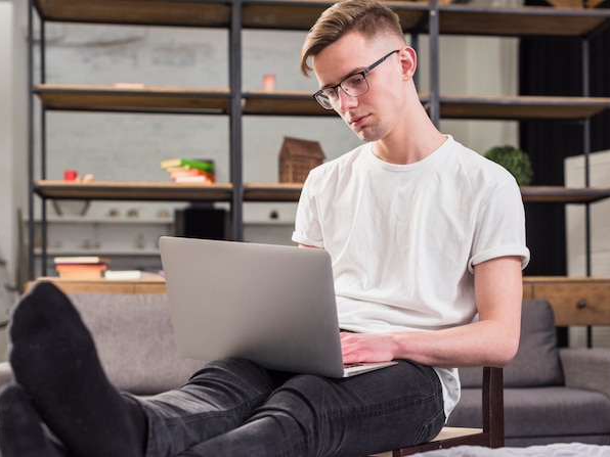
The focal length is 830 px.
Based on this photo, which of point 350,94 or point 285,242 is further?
point 285,242

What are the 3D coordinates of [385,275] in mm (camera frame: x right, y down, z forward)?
(164, 96, 1691)

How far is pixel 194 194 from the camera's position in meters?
3.84

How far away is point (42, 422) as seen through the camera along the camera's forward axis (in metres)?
1.09

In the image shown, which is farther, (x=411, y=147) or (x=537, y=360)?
(x=537, y=360)

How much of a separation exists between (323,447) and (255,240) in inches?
283

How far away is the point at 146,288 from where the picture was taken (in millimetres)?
3540

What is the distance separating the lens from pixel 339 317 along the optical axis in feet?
5.53

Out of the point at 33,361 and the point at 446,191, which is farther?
the point at 446,191

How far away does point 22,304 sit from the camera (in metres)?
1.04

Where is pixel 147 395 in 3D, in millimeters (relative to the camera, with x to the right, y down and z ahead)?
(-589, 625, 3093)

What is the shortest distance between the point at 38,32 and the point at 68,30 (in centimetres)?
30

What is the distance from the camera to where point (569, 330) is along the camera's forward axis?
17.2 feet

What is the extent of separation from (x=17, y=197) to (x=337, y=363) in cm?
665

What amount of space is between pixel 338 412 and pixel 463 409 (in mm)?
1665

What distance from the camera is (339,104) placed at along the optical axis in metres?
1.67

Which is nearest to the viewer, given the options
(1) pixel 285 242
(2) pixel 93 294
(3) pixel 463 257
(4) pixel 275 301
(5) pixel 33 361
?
(5) pixel 33 361

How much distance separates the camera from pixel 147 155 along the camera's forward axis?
27.8 feet

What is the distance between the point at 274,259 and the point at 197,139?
24.2 feet

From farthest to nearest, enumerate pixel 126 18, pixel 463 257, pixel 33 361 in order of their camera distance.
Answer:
pixel 126 18 > pixel 463 257 > pixel 33 361

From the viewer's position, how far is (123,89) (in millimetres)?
3697

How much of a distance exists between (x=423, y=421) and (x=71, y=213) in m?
7.37

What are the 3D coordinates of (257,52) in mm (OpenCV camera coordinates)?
(-501, -1852, 8693)
